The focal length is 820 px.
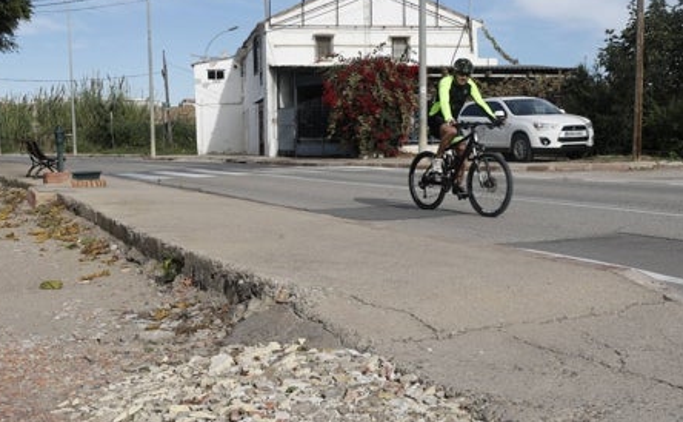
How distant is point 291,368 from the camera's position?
3.86 meters

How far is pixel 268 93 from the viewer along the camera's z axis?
34.9 meters

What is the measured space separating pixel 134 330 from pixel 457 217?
5.45m

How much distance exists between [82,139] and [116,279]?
51.2 meters

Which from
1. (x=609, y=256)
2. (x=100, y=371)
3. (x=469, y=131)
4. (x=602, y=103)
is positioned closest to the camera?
(x=100, y=371)

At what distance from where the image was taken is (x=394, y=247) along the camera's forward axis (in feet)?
22.6

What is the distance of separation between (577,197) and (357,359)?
8.91 m

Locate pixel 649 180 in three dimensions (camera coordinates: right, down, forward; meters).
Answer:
(5.76, -0.56, 15.60)

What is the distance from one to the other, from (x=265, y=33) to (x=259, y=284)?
30.9 metres

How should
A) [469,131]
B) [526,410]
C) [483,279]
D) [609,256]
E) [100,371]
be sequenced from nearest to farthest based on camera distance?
[526,410]
[100,371]
[483,279]
[609,256]
[469,131]

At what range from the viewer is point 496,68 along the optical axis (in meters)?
31.7

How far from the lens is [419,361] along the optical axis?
384cm

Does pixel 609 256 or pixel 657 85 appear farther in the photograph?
pixel 657 85

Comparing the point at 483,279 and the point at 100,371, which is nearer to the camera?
the point at 100,371

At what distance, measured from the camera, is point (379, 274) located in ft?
18.5

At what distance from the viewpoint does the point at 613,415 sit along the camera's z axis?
320 cm

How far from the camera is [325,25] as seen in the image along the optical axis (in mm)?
36714

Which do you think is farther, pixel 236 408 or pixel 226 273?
pixel 226 273

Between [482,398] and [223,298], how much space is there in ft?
8.82

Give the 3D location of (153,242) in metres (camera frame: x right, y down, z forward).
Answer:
(-1.69, 0.28, 7.33)

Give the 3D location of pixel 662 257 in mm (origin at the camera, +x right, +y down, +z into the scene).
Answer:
(2657, 388, 6936)

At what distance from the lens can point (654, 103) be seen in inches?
943

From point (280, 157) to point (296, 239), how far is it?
85.5 feet
